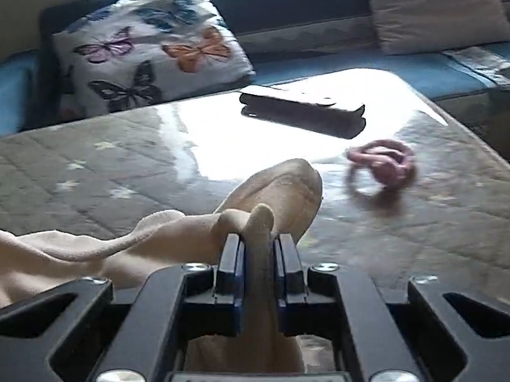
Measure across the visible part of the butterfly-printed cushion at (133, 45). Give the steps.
Physical size ≈ 61.7 cm
Edge pixels: (59, 61), (225, 26)
Size in the image = √((225 − 59)² + (61 − 26)²) = 170 px
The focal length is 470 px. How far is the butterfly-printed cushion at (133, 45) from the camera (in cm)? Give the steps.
Distance from the camera = focal length × physical size / size in the image = 470 × 61.7 / 170 = 170.6 cm
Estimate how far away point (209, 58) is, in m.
1.571
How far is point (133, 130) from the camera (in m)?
0.561
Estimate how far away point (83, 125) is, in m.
0.602
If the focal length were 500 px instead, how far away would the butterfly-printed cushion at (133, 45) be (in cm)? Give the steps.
Distance from the camera = focal length × physical size / size in the image = 500 × 61.7 / 170 = 181.5 cm
